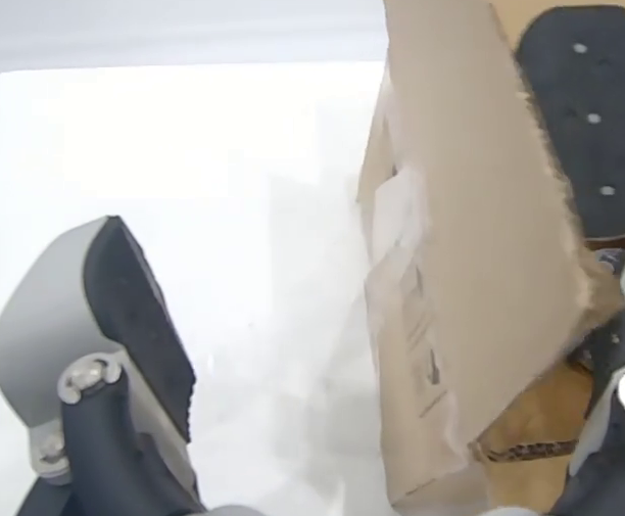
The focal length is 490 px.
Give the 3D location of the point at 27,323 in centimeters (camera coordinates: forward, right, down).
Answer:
(8.3, -4.6, 1.0)

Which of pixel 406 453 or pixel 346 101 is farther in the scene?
pixel 346 101

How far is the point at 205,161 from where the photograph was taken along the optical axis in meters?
0.433

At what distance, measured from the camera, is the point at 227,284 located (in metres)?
0.374

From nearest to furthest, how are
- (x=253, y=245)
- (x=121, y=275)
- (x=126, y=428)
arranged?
(x=126, y=428) < (x=121, y=275) < (x=253, y=245)

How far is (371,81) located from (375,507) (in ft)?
1.314

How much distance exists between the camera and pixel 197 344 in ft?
1.145

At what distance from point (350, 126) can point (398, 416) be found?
11.80 inches

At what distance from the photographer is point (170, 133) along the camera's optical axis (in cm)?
44.6

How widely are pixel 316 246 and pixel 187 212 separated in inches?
4.24

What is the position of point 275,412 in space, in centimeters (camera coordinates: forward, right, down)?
(32.9, -2.4, 10.1)

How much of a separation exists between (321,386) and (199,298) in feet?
0.357

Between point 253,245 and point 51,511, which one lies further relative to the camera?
point 253,245

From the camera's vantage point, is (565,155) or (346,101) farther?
(346,101)

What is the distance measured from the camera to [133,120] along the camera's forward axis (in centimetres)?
45.0

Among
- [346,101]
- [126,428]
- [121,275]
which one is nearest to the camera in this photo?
[126,428]

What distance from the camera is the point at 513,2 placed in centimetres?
31.1

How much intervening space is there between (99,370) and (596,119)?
11.3 centimetres

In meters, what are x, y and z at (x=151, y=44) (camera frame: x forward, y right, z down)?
(1.455, -0.478, -0.634)

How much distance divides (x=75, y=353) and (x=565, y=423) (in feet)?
1.097

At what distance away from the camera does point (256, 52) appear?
4.847ft

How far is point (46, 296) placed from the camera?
85 millimetres

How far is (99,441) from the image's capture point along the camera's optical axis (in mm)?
74
